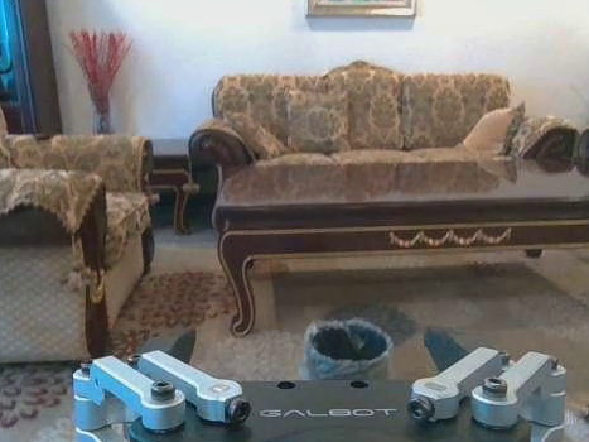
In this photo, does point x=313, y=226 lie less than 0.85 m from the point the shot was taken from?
no
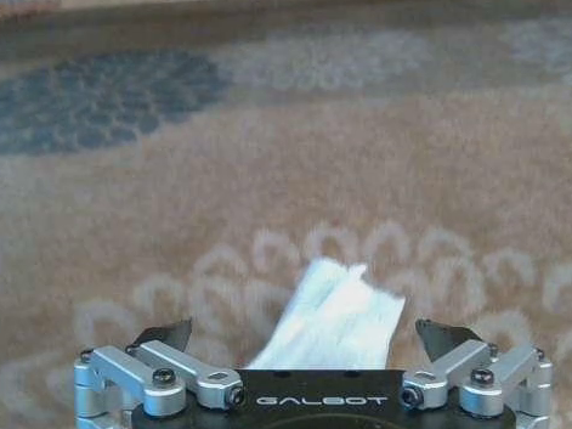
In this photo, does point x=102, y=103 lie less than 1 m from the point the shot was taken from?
yes
